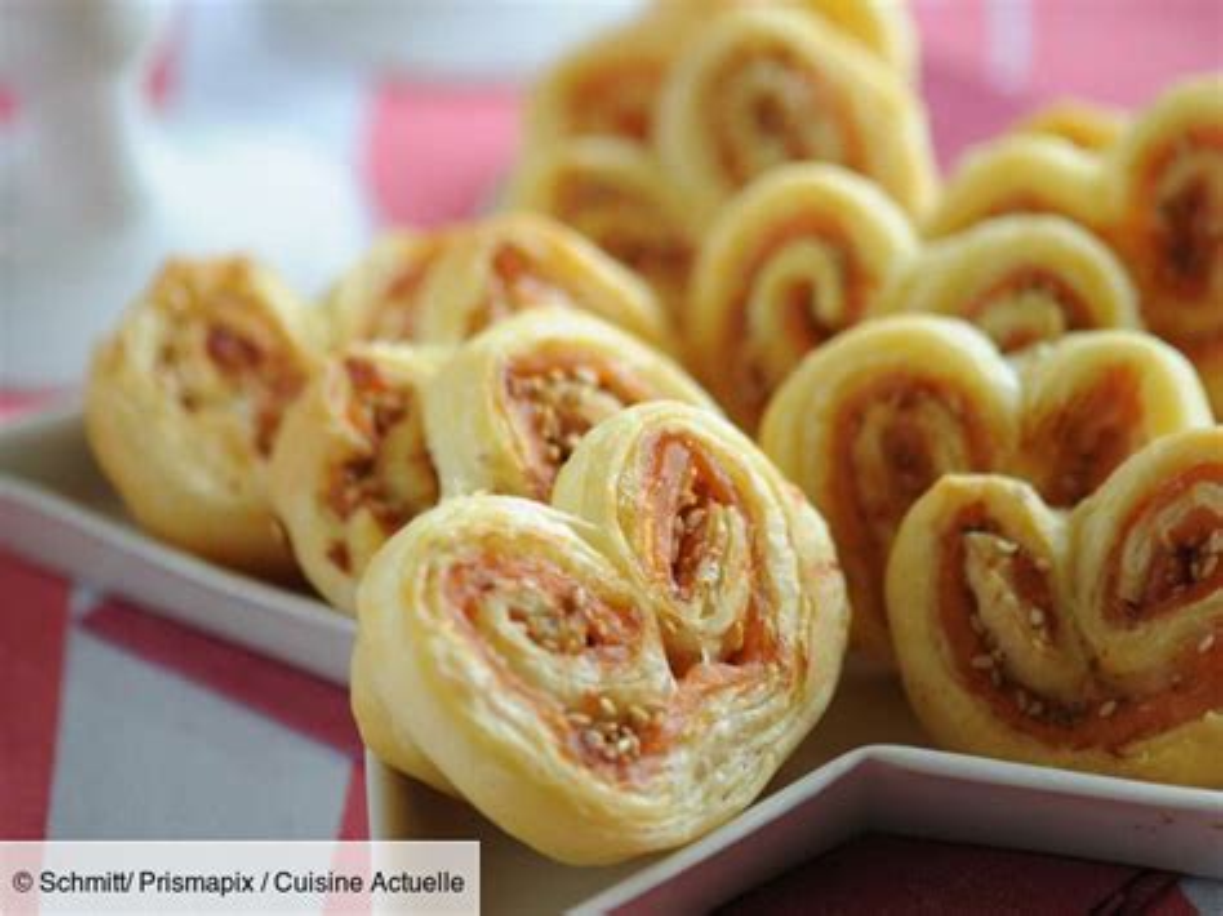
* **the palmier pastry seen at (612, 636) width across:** 0.055 m
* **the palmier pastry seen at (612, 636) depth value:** 0.372 m
